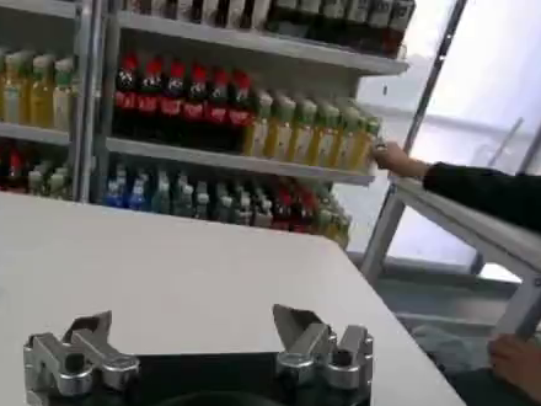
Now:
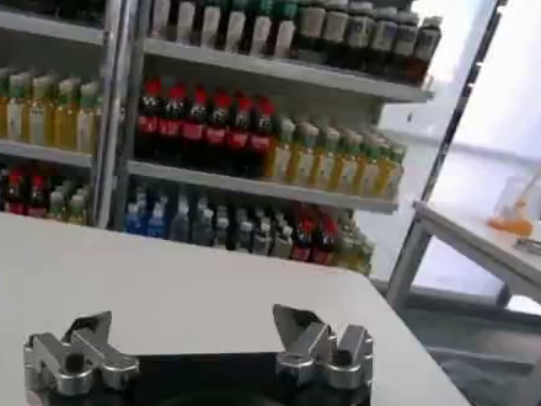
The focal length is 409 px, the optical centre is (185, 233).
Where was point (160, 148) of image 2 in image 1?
[139, 124]
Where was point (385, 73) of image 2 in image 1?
[361, 45]
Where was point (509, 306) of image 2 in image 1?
[482, 274]
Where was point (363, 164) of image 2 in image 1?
[340, 137]
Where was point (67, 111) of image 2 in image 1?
[42, 88]
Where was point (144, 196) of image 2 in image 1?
[124, 173]
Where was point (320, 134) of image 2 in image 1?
[298, 108]
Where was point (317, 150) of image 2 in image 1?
[295, 124]
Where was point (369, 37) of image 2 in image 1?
[345, 8]
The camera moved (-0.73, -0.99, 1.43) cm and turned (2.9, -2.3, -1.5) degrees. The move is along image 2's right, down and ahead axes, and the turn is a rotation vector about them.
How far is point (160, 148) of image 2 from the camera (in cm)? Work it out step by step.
In image 1: (139, 124)
Lens distortion: small
Without the rotation = (139, 124) rotated by (-2.9, 2.3, 1.5) degrees = (159, 145)
Disparity in y = 145 − 148 = -3 px, too small to triangulate
Depth by eye ≈ 129.0 cm
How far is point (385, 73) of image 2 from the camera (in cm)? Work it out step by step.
In image 1: (361, 45)
Lens distortion: small
Without the rotation = (361, 45) rotated by (-2.9, 2.3, 1.5) degrees = (381, 71)
Disparity in x = 381 − 385 = -4 px, too small to triangulate
Depth by eye ≈ 125.2 cm
